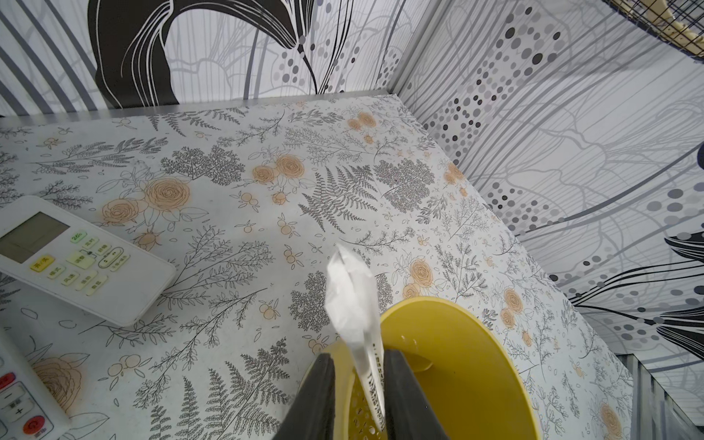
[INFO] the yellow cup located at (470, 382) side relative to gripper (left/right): right
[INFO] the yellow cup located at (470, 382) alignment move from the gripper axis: right: 0.079 metres and down: 0.084 metres
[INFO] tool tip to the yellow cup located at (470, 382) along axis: 0.045 metres
